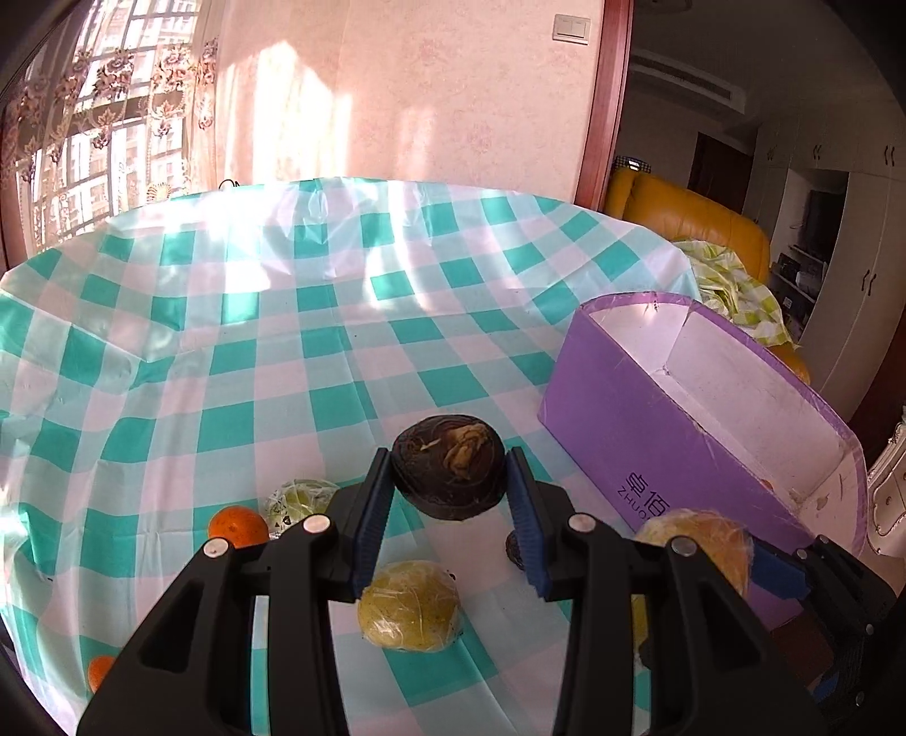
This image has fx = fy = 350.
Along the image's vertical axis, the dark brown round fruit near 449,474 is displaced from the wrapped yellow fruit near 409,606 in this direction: up.
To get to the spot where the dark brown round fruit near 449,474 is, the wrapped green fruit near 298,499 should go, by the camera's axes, 0.09 m right, 0.05 m up and 0.08 m back.
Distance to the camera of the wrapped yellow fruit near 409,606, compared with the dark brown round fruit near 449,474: farther.
